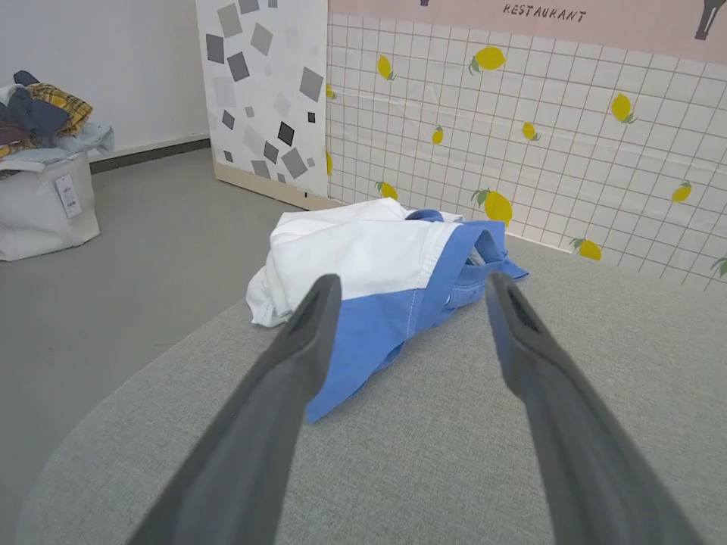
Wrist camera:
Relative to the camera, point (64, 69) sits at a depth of 135.0 cm.
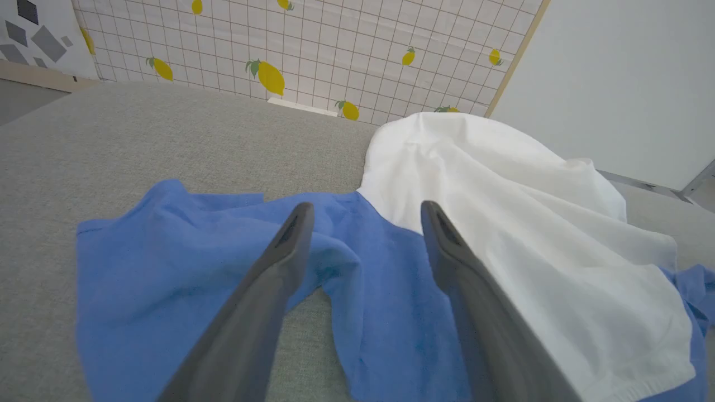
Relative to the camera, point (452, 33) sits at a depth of 73.1 cm.
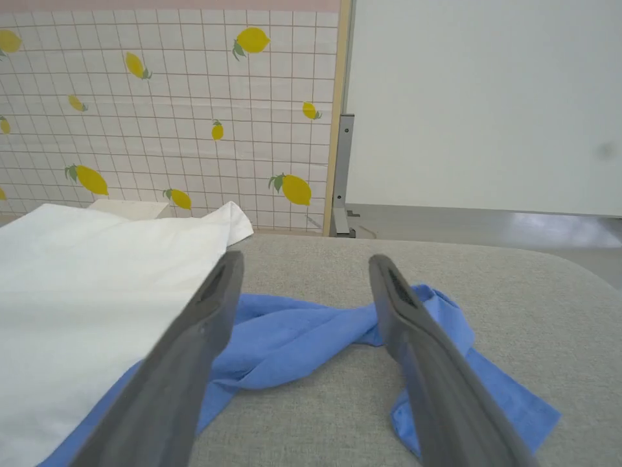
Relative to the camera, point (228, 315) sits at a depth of 8.6 cm.
